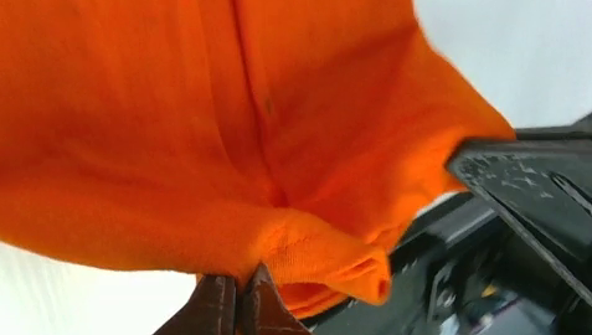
Between the shirt near (199, 130) and the point at (447, 199), which is nearer the lens?
A) the shirt near (199, 130)
B) the point at (447, 199)
A) the shirt near (199, 130)
Going by depth from the camera, is the point at (364, 88) the nearer one relative to the point at (189, 67)?
A) Yes
B) No
B) No
How far is it from the point at (447, 199) over to the shirt near (199, 130)?
A) 84 mm
B) 49 mm
C) 144 mm
D) 245 mm
D) 245 mm
Between the point at (591, 10) and the point at (135, 160), which is nearer the lens?
A) the point at (591, 10)
B) the point at (135, 160)
B) the point at (135, 160)
How far is the point at (364, 88) from the point at (189, 67)?
A) 264 mm
B) 178 mm
C) 120 mm
D) 80 mm
D) 80 mm
In this picture, how far from the camera is the point at (396, 282)?
A) 383 mm
B) 1780 mm
C) 826 mm
A) 383 mm
depth of the point at (559, 80)
A) 763 mm
B) 445 mm
C) 151 mm
D) 259 mm
B) 445 mm
